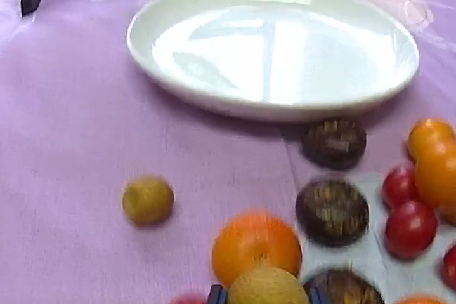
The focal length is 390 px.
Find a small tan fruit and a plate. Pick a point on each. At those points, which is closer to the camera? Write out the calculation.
Small tan fruit: at (146, 200), depth ≈ 20.2 cm
Plate: at (252, 49), depth ≈ 33.6 cm
Depths: 20.2 < 33.6
Answer: small tan fruit
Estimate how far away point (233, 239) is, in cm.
17.8
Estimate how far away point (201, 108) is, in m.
0.28
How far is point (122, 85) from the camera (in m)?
0.29
